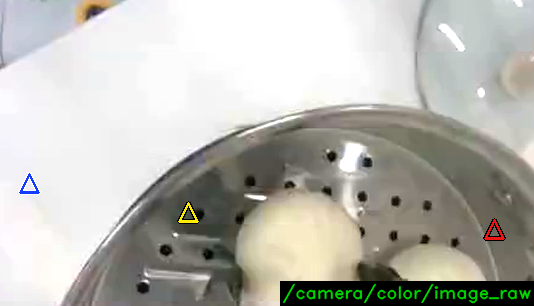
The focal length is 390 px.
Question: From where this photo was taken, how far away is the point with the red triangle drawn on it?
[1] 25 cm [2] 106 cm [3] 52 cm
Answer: [1] 25 cm

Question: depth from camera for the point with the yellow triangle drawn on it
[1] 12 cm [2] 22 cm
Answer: [2] 22 cm

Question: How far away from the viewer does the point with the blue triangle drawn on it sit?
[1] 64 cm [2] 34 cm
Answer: [2] 34 cm

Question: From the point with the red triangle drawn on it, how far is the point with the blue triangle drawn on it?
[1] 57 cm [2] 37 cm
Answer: [2] 37 cm

